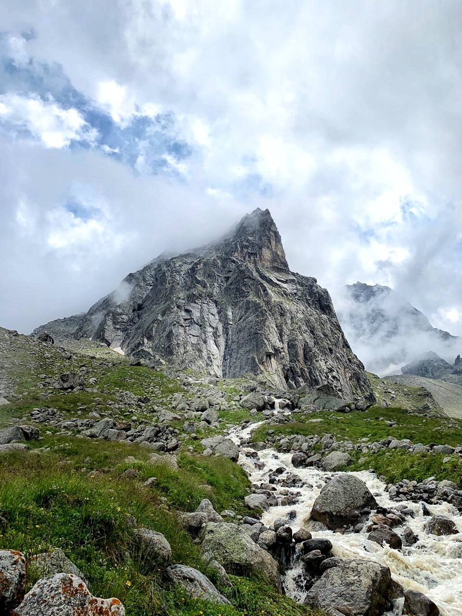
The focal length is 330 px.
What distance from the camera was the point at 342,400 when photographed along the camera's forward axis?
5147 cm

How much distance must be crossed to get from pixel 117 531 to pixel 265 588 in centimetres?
465

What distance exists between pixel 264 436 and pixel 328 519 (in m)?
20.6

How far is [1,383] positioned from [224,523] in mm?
44093

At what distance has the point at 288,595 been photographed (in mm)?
11102

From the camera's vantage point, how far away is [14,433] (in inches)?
938

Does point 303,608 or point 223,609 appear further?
point 303,608

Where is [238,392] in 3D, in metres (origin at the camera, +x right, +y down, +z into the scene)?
(1.56, 16.61, 64.62)

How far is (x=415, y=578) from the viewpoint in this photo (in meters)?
11.7

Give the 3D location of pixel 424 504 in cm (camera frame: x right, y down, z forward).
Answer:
(959, 976, 1631)

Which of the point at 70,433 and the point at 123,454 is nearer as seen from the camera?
the point at 123,454

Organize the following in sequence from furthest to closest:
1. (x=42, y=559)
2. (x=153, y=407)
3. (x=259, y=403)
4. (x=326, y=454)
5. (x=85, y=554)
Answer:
(x=259, y=403), (x=153, y=407), (x=326, y=454), (x=85, y=554), (x=42, y=559)

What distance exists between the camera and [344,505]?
15906mm

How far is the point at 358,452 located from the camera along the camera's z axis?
85.3 feet

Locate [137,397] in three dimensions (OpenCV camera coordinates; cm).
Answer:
(-1391, 1334, 4909)

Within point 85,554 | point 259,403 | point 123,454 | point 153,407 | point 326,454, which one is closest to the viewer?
point 85,554

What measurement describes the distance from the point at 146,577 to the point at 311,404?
160 feet

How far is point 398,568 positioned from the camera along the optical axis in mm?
12102

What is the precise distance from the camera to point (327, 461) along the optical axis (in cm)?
2545

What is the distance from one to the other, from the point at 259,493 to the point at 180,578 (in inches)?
551

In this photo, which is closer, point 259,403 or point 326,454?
point 326,454

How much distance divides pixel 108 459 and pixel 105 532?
1240 centimetres

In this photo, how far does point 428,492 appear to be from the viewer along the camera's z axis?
58.3ft
